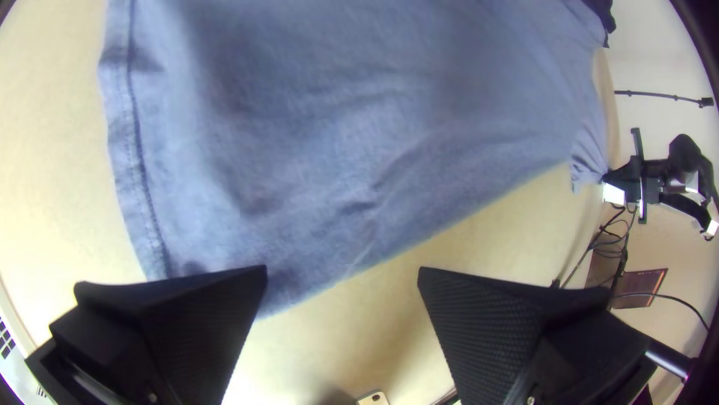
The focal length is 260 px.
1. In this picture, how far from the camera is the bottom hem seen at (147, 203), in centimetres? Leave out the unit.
11.1
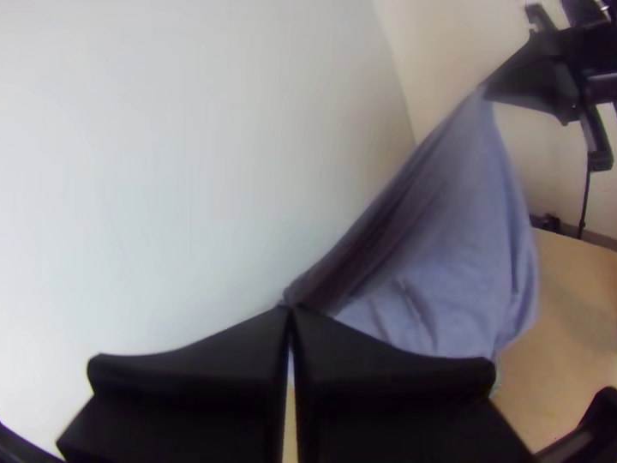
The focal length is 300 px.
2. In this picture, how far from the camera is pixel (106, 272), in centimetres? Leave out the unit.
37.3
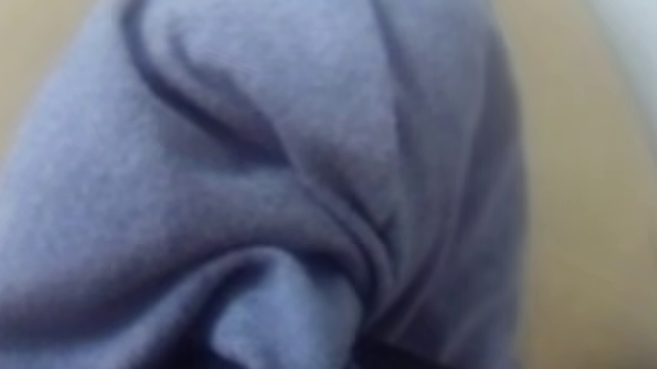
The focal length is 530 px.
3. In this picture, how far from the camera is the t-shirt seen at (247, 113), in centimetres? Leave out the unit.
8.6
